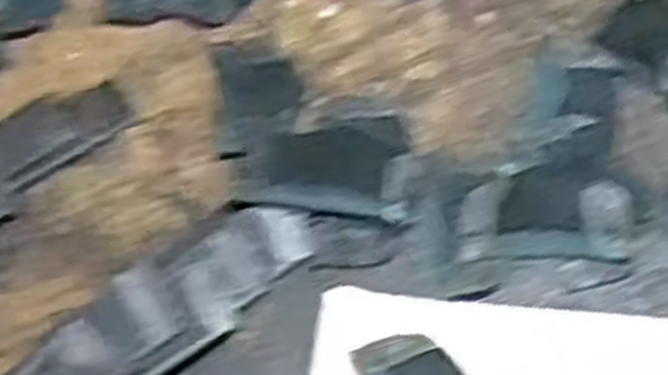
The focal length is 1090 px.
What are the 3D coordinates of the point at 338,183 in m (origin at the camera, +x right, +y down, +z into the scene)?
(0.002, -0.002, 0.398)

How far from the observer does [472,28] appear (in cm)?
43.4

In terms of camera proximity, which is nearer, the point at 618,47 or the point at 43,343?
the point at 43,343

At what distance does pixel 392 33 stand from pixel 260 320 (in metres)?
0.132

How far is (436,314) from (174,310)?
9.1cm

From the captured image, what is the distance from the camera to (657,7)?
0.419m

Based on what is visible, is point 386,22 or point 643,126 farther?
point 386,22

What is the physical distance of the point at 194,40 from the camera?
44.9 cm

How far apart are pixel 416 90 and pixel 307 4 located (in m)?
0.065

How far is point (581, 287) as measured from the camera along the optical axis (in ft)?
1.203

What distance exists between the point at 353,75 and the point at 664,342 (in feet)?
0.533

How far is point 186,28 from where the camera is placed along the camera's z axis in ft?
1.488

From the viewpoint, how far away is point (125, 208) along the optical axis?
16.23 inches

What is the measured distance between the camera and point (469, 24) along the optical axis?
435 mm

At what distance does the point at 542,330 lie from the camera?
1.114 feet

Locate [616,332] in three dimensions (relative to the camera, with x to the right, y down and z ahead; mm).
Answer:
(88, 46, 337)

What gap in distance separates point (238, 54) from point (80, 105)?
2.53 inches

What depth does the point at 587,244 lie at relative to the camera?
0.373m

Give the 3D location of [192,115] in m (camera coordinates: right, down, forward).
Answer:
(-0.054, -0.028, 0.428)

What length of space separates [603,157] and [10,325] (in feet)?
0.711
